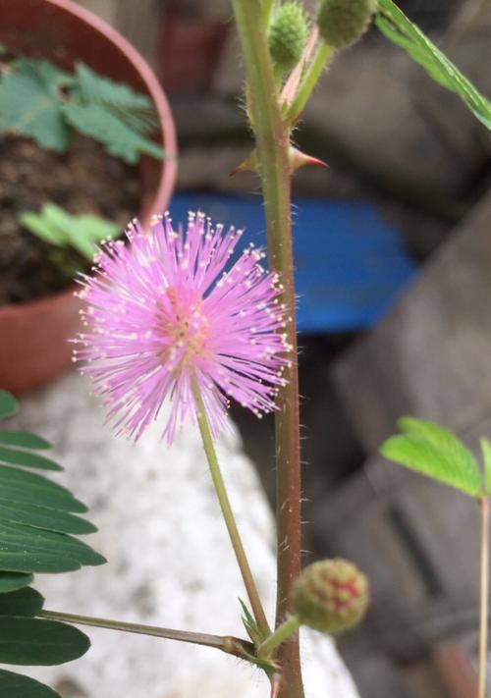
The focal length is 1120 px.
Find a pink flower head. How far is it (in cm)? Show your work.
Location: (181, 325)
Opposite edges: (84, 276), (283, 380)
Span in pixels = sqrt((283 - 84)^2 + (380 - 276)^2) = 225 px
True span: about 2.0 cm
Depth = focal length * true span / span in pixels = 1120 * 2.0 / 225 = 10.0 cm
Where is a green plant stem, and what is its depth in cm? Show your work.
Location: (228, 512)
Opposite edges: (192, 383), (265, 632)
Span in pixels = sqrt((265 - 192)^2 + (632 - 383)^2) = 259 px
True span: about 2.3 cm
Depth = focal length * true span / span in pixels = 1120 * 2.3 / 259 = 9.9 cm
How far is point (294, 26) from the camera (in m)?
0.096
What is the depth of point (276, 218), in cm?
9.5
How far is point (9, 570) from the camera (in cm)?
10.0
